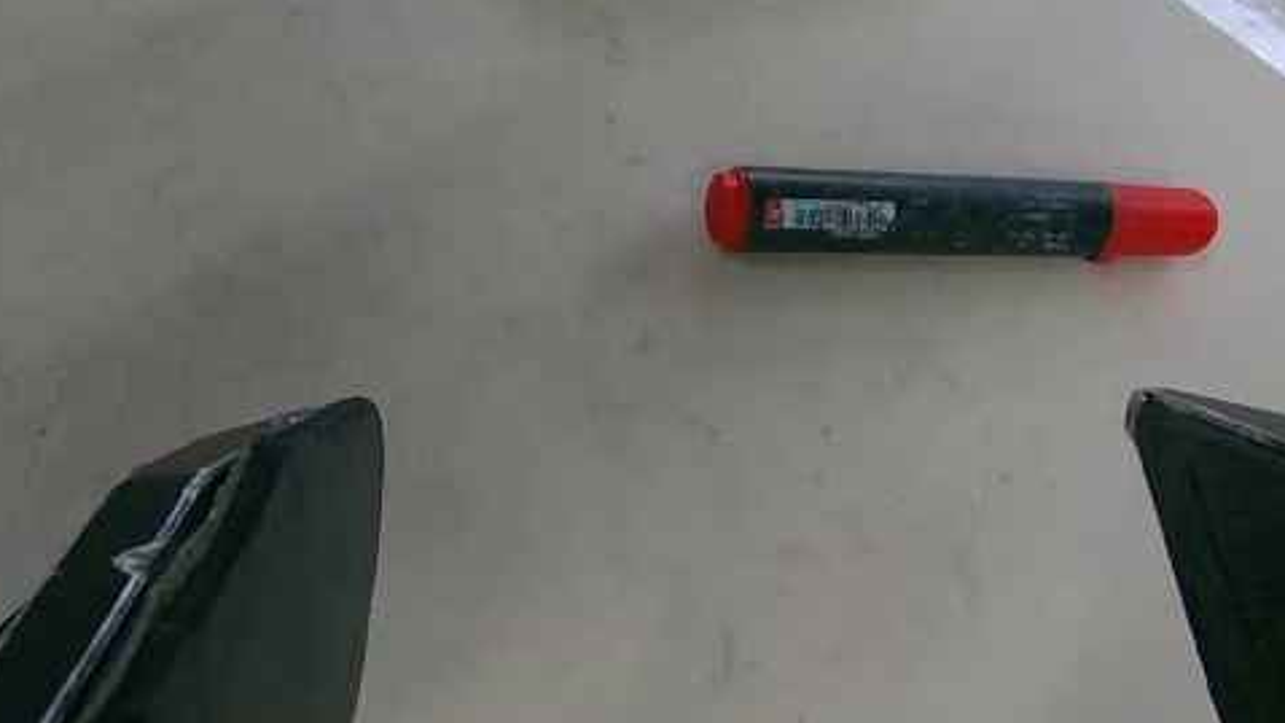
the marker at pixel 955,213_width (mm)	15
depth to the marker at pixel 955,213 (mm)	205
